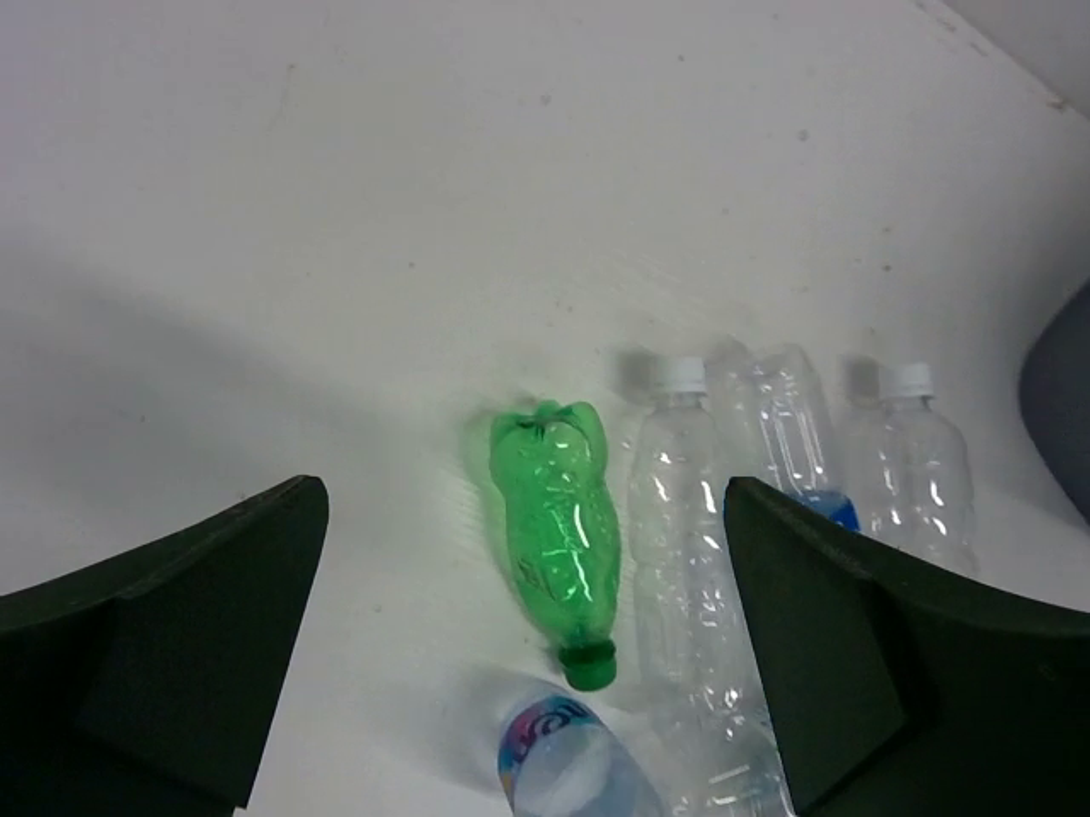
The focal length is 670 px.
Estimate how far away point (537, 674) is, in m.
0.38
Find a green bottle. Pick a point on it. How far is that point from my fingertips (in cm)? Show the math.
Where the fingertips would meet: at (523, 491), depth ≈ 14.9 cm
Green bottle: at (550, 455), depth ≈ 32.1 cm
Forward = object depth - fingertip depth = 32.1 - 14.9 = 17.2 cm
Right of the fingertips ≈ 0.6 cm
Down from the fingertips ≈ 0.2 cm
Total distance = √(forward² + right² + down²) = √(17.2² + 0.6² + 0.2²) = 17.2 cm
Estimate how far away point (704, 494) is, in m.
0.41
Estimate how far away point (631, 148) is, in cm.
40.9
